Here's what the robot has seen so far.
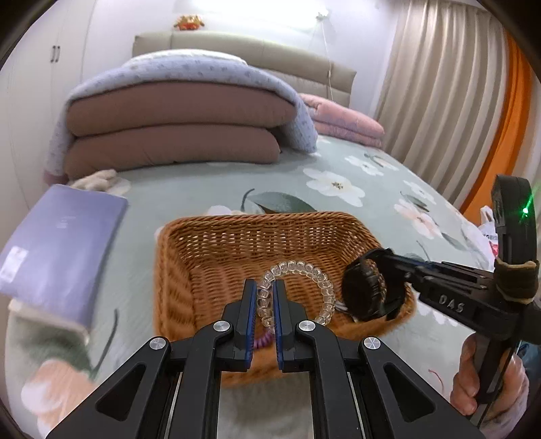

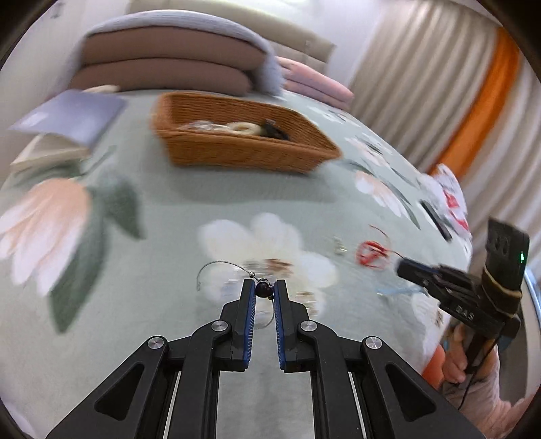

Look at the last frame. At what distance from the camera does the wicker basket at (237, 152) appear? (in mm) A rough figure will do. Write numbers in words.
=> Two hundred forty-eight millimetres
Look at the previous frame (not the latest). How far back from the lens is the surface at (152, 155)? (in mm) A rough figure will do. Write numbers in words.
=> Four hundred twenty millimetres
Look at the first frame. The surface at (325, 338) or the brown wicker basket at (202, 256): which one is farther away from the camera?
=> The brown wicker basket at (202, 256)
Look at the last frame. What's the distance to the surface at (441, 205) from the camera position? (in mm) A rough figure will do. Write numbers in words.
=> Five hundred sixty-three millimetres
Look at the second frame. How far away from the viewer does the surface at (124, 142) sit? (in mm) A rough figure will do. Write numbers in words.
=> Two hundred forty-four millimetres
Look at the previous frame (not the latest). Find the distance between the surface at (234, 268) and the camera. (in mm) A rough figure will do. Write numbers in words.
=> Two hundred fifty-eight millimetres
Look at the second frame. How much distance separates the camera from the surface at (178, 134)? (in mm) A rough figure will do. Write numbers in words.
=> One hundred eighty-seven millimetres
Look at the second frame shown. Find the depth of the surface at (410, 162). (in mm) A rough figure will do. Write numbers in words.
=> One thousand four hundred fifty-one millimetres
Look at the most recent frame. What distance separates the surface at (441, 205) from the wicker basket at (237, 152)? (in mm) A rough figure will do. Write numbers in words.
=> Seven hundred fifty millimetres
